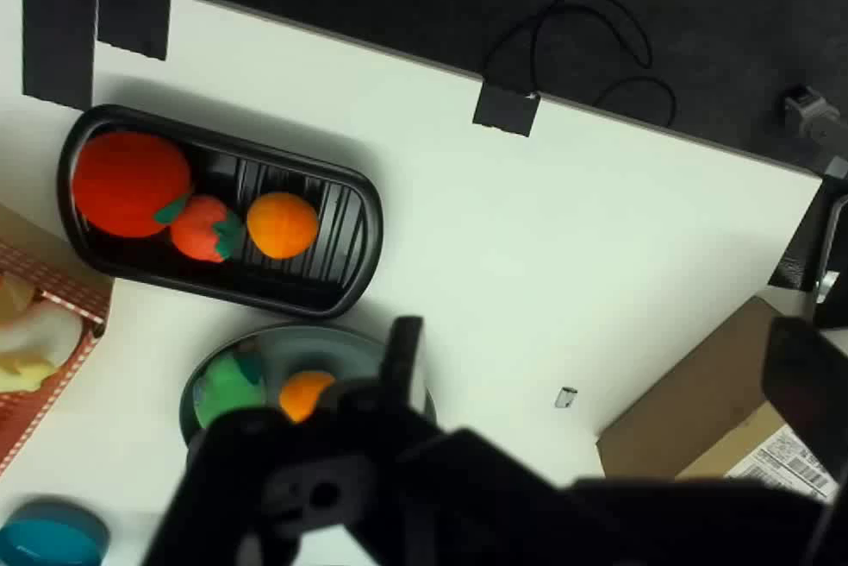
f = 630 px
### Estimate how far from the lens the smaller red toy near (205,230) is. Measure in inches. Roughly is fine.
approx. 20 in

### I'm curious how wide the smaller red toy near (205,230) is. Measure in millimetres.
approx. 50 mm

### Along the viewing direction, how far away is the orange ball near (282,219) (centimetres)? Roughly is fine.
approx. 53 cm

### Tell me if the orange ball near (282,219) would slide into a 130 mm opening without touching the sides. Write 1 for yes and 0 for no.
1

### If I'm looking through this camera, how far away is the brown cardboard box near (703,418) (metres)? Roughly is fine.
approx. 0.61 m

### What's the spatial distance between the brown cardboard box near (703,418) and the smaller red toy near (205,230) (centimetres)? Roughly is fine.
approx. 48 cm

